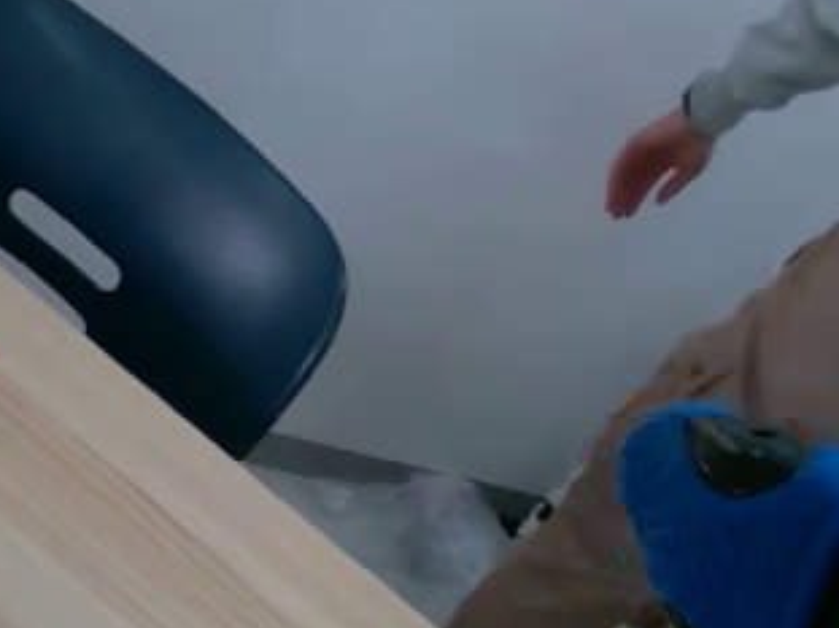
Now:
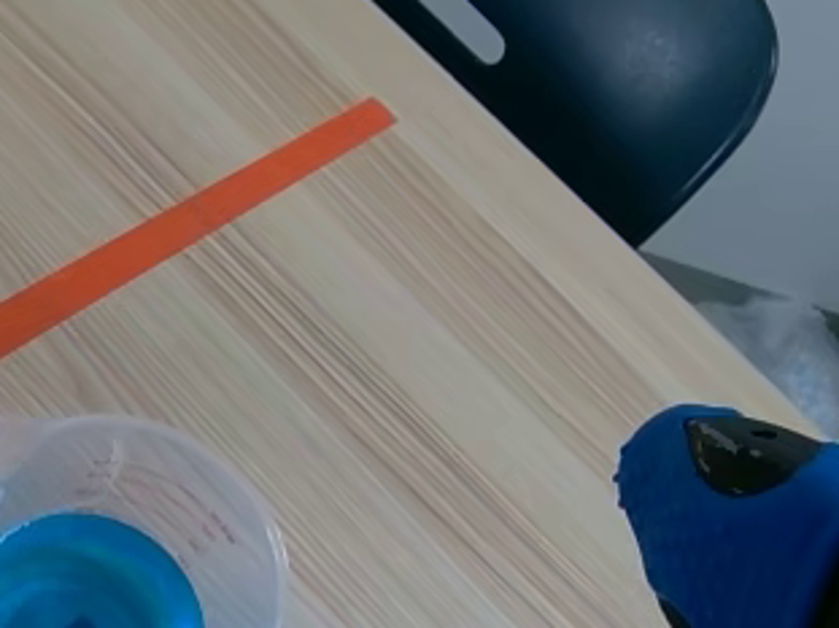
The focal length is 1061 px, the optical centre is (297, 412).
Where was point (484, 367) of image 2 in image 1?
[81, 583]
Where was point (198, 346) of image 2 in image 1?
out of view
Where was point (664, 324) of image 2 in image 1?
[260, 524]
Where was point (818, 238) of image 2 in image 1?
[458, 418]
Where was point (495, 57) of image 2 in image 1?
[112, 285]
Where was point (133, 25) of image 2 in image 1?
out of view
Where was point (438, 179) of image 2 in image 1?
[37, 406]
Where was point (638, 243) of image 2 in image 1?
[249, 447]
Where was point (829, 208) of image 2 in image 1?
[462, 392]
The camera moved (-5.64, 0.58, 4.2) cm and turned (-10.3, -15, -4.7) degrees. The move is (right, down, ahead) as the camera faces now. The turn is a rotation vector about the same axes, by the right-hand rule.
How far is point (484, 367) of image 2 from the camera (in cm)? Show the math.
In image 1: (81, 583)
Lens distortion: small
Corrected for the turn = (81, 583) rotated by (10.3, 15, 4.7) degrees = (358, 382)
Parallax in x = 358 - 484 = -126 px
Pixels from centre = 358 - 297 = 61 px
Depth = (focal length * move right - pixels from centre * move ahead) / parallax = (1061 * (-5.64) - 61 * 4.2) / (-126) = (-5984.04 - 256.2) / (-126) = -6240.24 / (-126) = 49.5 cm
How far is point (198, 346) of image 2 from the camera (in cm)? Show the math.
In image 1: out of view, so can't triangulate
Depth ~ 43.2 cm
